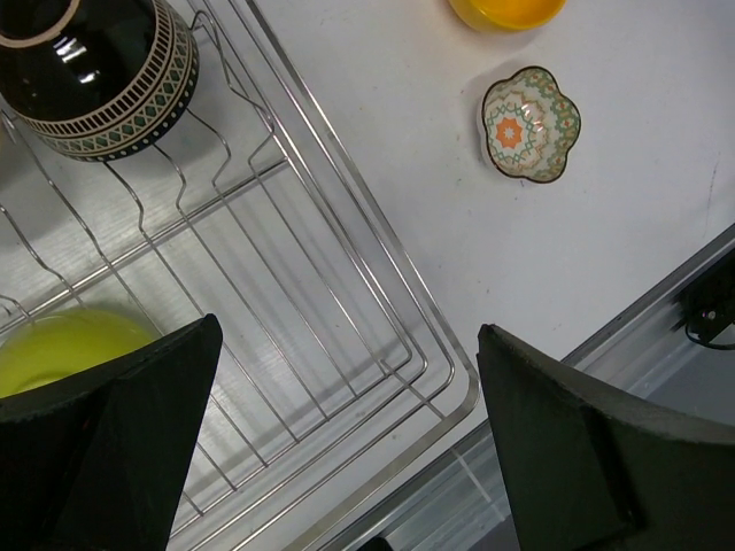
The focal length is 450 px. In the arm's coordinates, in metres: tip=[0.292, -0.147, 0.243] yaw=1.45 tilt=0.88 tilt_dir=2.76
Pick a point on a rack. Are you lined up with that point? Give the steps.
Rack: pixel (246, 218)
Going straight down, the gripper lands at: (276, 288)
Gap right in the image ≈ -0.025 m
Gap up in the image ≈ 0.055 m
Image right, in the arm's axes = (cos(yaw), sin(yaw)) = (cos(1.45), sin(1.45)) = (0.121, 0.993)
Image up, in the arm's axes = (-sin(yaw), cos(yaw)) = (-0.993, 0.121)
Move = gap right × image right + gap up × image up = -0.025 × (0.121, 0.993) + 0.055 × (-0.993, 0.121) = (-0.058, -0.018) m
Goal = tip + move = (0.292, -0.147) + (-0.058, -0.018) = (0.234, -0.165) m
Length of the move = √((-0.058)² + (-0.018)²) = 0.061 m
Lined up (within 0.02 m)? 0.061 ≥ 0.02, so no
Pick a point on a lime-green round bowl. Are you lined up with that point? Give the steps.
Lime-green round bowl: pixel (70, 341)
Going straight down, the gripper lands at: (276, 288)
Gap right in the image ≈ -0.130 m
Gap up in the image ≈ -0.027 m
Image right, in the arm's axes = (cos(yaw), sin(yaw)) = (cos(1.45), sin(1.45)) = (0.121, 0.993)
Image up, in the arm's axes = (-sin(yaw), cos(yaw)) = (-0.993, 0.121)
Move = gap right × image right + gap up × image up = -0.130 × (0.121, 0.993) + (-0.027) × (-0.993, 0.121) = (0.011, -0.132) m
Goal = tip + move = (0.292, -0.147) + (0.011, -0.132) = (0.303, -0.279) m
Length of the move = √(0.011² + (-0.132)²) = 0.132 m
Lined up (within 0.02 m)? 0.132 ≥ 0.02, so no
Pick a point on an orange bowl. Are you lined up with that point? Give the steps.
Orange bowl: pixel (521, 17)
Going straight down, the gripper lands at: (276, 288)
Gap right in the image ≈ 0.198 m
Gap up in the image ≈ 0.231 m
Image right, in the arm's axes = (cos(yaw), sin(yaw)) = (cos(1.45), sin(1.45)) = (0.121, 0.993)
Image up, in the arm's axes = (-sin(yaw), cos(yaw)) = (-0.993, 0.121)
Move = gap right × image right + gap up × image up = 0.198 × (0.121, 0.993) + 0.231 × (-0.993, 0.121) = (-0.205, 0.225) m
Goal = tip + move = (0.292, -0.147) + (-0.205, 0.225) = (0.087, 0.078) m
Length of the move = √((-0.205)² + 0.225²) = 0.304 m
Lined up (within 0.02 m)? 0.304 ≥ 0.02, so no
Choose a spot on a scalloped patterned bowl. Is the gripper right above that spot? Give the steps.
Scalloped patterned bowl: pixel (530, 121)
Going straight down, the gripper lands at: (276, 288)
Gap right in the image ≈ 0.227 m
Gap up in the image ≈ 0.154 m
Image right, in the arm's axes = (cos(yaw), sin(yaw)) = (cos(1.45), sin(1.45)) = (0.121, 0.993)
Image up, in the arm's axes = (-sin(yaw), cos(yaw)) = (-0.993, 0.121)
Move = gap right × image right + gap up × image up = 0.227 × (0.121, 0.993) + 0.154 × (-0.993, 0.121) = (-0.125, 0.244) m
Goal = tip + move = (0.292, -0.147) + (-0.125, 0.244) = (0.167, 0.097) m
Length of the move = √((-0.125)² + 0.244²) = 0.274 m
Lined up (within 0.02 m)? 0.274 ≥ 0.02, so no
